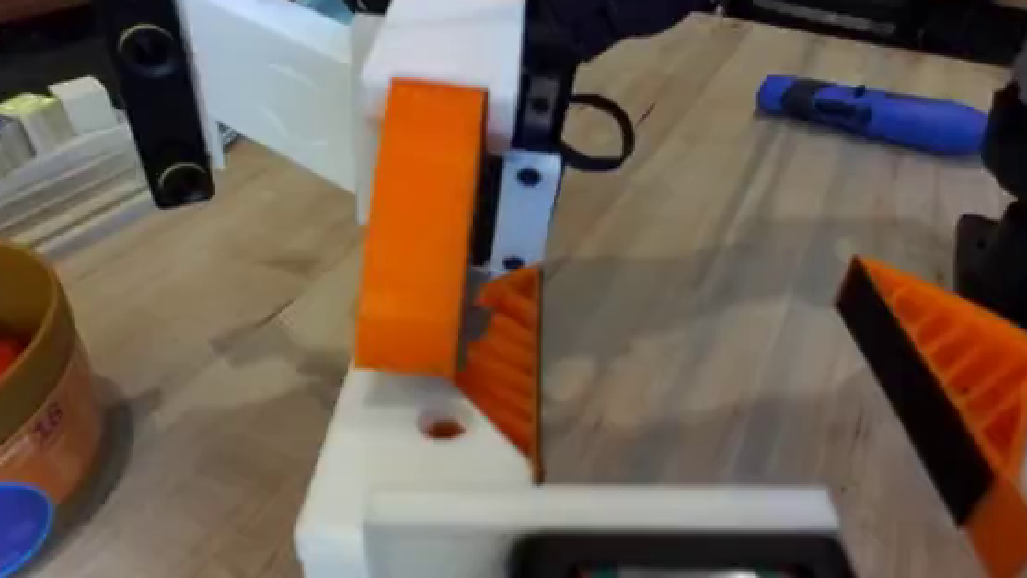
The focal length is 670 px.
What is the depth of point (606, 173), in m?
0.568
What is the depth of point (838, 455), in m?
0.346
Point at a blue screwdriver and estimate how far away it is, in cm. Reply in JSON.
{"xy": [934, 126], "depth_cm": 58.6}
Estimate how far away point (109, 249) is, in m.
0.466
